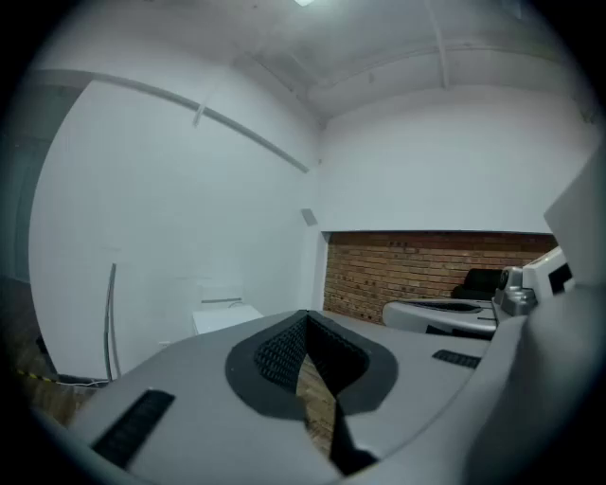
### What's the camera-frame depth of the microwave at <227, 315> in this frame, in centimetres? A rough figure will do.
It's roughly 81 centimetres from the lens.

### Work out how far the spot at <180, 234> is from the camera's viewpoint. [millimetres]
Approximately 742 millimetres.

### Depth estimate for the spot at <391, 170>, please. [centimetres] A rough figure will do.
Looks like 114 centimetres.

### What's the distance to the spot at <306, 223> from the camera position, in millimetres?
Approximately 1624 millimetres.

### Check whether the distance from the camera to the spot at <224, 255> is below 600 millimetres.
no

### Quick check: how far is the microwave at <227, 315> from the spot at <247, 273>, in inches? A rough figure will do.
15 inches

